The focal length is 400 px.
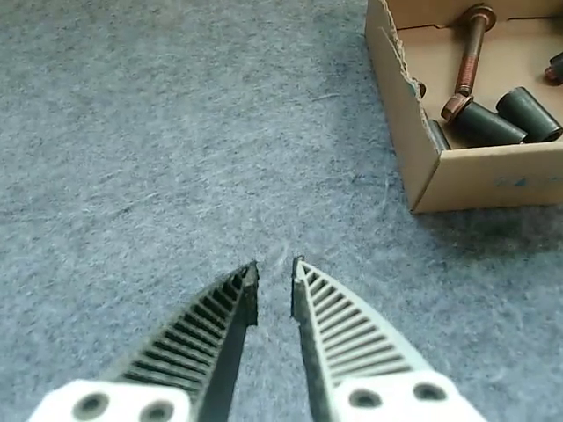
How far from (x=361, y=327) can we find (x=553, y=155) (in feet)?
0.413

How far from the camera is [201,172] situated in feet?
0.746

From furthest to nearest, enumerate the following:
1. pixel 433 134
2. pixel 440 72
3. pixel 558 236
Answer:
pixel 440 72
pixel 558 236
pixel 433 134

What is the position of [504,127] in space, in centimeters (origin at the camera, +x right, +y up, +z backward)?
(11.8, 4.4, -21.0)

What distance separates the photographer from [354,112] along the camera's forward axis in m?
0.242

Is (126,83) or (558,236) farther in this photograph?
(126,83)

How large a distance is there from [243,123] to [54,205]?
117mm

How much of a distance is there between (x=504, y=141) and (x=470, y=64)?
5.9cm

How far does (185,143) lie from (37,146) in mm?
93

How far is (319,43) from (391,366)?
0.239m

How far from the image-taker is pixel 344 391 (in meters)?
0.078

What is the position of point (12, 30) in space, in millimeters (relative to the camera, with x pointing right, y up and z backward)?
(-209, 140, -306)

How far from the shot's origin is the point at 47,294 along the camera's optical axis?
0.651 ft

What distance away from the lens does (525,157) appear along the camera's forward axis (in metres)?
0.166

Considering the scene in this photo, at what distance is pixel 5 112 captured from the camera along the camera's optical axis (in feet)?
0.863

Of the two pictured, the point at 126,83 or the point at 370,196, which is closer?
the point at 370,196

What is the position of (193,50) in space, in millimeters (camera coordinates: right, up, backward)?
(-62, 112, -278)

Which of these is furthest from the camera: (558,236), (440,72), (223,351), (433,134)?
(440,72)

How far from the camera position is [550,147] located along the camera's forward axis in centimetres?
16.2

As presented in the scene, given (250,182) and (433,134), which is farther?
(250,182)

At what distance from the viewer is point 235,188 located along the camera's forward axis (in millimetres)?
221

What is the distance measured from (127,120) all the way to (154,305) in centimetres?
12.4

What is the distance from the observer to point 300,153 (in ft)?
0.753
